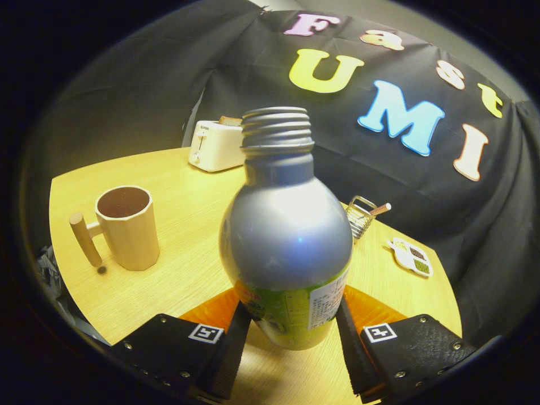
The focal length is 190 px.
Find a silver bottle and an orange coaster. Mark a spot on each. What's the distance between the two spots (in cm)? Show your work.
Silver bottle: at (286, 233), depth: about 6.6 cm
Orange coaster: at (209, 311), depth: about 9.4 cm
Gap across the image: about 8.2 cm
Depth gap = 9.4 - 6.6 = 2.8 cm
Distance = sqrt(gap across the image^2 + depth gap^2) = sqrt(8.2^2 + 2.8^2) = 8.7 cm
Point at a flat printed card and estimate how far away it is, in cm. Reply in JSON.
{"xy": [410, 256], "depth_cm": 41.4}
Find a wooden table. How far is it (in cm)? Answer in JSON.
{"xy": [175, 272], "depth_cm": 22.4}
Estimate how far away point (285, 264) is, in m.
0.066
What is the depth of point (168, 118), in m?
0.765
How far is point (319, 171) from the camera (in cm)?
76.7
